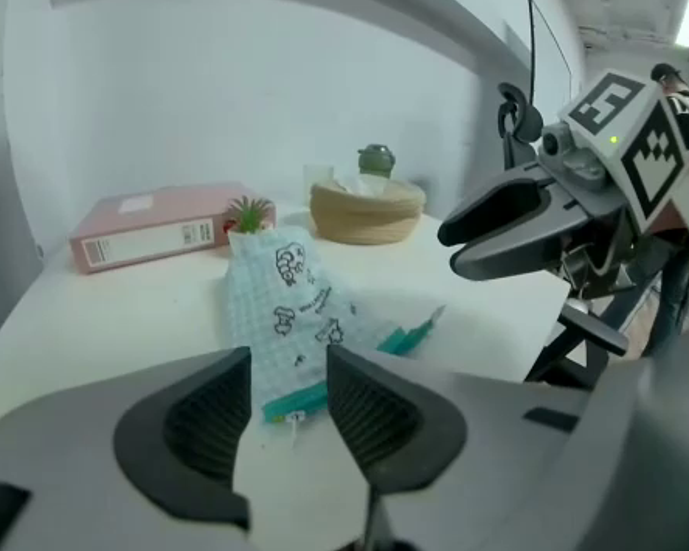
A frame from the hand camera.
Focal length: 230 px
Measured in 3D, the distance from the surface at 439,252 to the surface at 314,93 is fifty-seven centimetres.
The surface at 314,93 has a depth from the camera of fifty-six centimetres.
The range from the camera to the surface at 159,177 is forty-four centimetres.
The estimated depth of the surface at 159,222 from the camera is twenty-six centimetres.
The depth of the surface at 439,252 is forty-two centimetres.
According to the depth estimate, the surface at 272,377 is sixteen centimetres from the camera.
